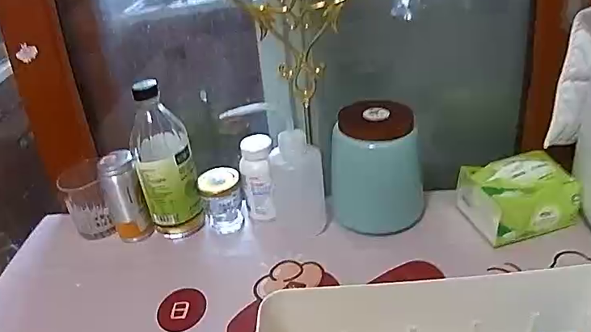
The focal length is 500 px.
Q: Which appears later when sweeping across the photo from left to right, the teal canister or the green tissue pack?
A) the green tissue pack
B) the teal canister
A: A
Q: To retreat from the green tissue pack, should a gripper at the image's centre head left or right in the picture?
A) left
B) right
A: A
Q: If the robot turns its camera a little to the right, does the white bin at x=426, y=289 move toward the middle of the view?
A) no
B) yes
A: B
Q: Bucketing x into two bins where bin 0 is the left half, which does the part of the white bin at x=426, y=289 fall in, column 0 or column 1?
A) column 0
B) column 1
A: B
